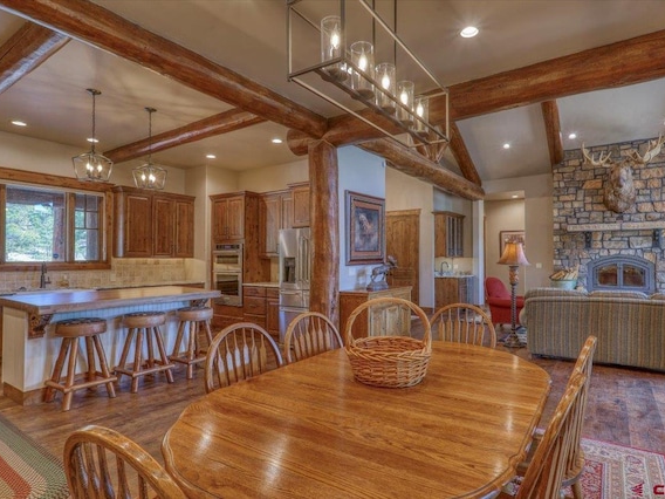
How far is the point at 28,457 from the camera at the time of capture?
98.6 inches

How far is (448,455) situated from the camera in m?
1.05

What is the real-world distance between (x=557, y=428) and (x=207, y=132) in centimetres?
488

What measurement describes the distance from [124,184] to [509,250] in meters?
6.07

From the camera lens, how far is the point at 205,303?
4.66 m

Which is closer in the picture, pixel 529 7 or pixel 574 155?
pixel 529 7

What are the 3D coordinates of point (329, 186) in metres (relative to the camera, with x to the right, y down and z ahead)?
(-0.03, -0.71, 4.47)

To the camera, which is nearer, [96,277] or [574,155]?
[96,277]

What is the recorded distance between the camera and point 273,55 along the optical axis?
3.17 m

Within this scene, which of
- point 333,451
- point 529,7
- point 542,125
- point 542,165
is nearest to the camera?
point 333,451

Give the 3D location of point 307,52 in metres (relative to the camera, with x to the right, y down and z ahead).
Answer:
(-0.20, -1.57, 3.13)

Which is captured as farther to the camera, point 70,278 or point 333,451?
point 70,278

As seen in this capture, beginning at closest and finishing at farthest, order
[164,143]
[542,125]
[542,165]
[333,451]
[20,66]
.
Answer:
[333,451] → [20,66] → [164,143] → [542,125] → [542,165]

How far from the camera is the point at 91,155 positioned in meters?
4.01

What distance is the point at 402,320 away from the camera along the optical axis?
5390 millimetres

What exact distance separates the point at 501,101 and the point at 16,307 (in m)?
4.61

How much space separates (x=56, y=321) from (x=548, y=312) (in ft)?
17.1

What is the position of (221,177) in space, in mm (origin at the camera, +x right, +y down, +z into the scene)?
(-2026, -1317, 7200)

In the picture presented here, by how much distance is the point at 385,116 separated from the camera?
2.15 meters

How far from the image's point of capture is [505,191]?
9.09 metres

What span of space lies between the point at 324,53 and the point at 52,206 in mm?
5602

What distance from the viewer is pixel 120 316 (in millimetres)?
4036

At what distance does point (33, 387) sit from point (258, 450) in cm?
341
